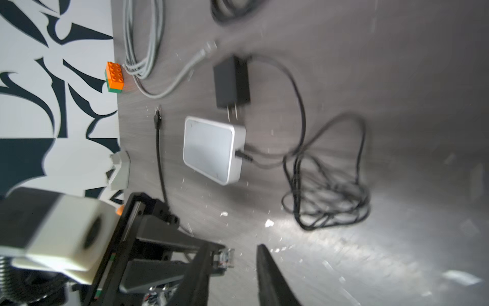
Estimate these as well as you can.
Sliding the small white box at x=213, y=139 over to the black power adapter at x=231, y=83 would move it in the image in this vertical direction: up.
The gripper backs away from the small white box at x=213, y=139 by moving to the right.
